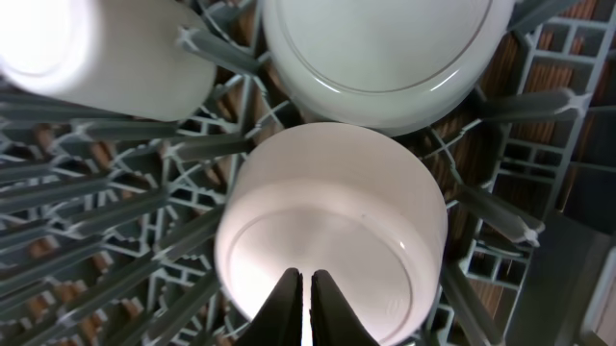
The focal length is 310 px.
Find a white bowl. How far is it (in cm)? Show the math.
Position in the image: (381, 61)
Endpoints: (276, 67), (484, 67)
Apparent span = 484 − 276 = 208 px
Actual span ≈ 8.2 cm
Depth = focal length × actual span ÷ apparent span = 310 × 8.2 ÷ 208 = 12.2 cm
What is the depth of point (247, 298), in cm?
14.1
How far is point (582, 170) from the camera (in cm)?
18.0
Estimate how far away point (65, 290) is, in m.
0.271
